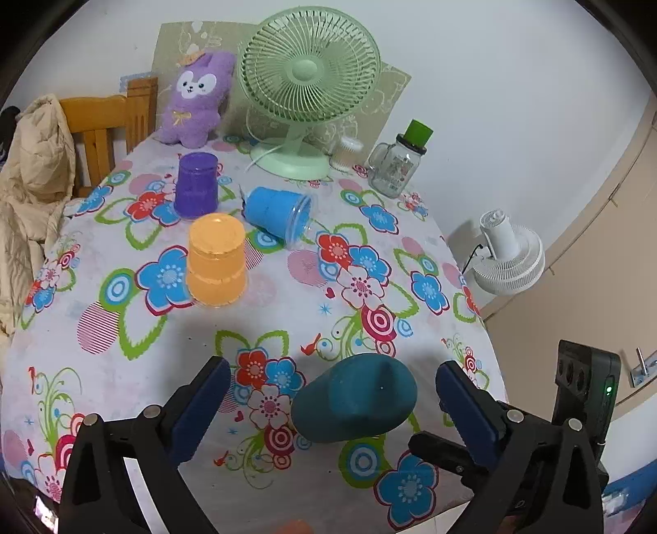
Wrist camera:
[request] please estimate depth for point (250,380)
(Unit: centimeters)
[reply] 21.8 centimeters
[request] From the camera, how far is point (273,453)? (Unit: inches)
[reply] 7.2 inches
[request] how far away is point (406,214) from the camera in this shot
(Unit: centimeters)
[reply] 52.9 centimeters
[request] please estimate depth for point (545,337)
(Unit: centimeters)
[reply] 88.1 centimeters
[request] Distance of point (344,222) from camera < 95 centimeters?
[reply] yes
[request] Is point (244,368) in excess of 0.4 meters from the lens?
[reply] no
